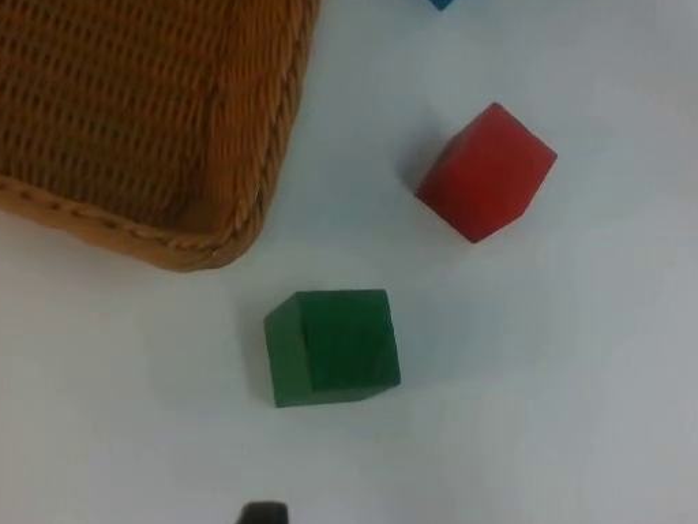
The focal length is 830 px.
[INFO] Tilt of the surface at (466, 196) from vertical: 3 degrees
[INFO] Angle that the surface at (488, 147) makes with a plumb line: 88 degrees
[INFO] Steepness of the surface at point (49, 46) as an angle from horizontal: 2 degrees
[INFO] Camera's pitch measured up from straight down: 32 degrees
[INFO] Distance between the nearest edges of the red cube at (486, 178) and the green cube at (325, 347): 9.1 centimetres
